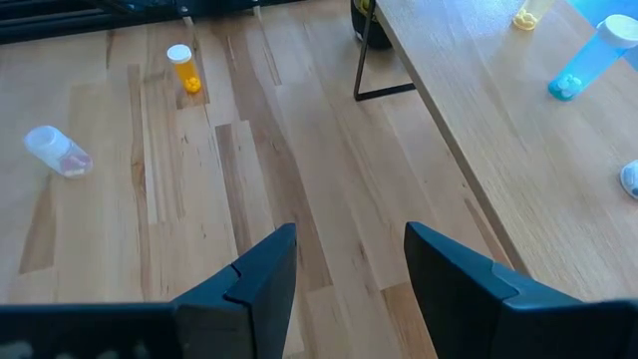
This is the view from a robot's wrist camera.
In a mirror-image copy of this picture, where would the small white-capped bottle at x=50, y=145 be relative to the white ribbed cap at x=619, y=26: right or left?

Right.

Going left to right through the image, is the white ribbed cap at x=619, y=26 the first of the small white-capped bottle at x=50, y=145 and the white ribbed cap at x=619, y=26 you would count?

No.

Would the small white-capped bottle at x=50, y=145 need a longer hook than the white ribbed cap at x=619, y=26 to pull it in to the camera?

Yes.

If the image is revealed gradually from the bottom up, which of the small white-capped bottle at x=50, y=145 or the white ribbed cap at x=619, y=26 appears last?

The white ribbed cap.

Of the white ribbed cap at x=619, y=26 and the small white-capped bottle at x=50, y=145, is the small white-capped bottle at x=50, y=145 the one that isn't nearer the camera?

Yes.

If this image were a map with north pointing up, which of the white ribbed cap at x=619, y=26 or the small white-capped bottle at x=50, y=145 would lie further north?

The white ribbed cap.

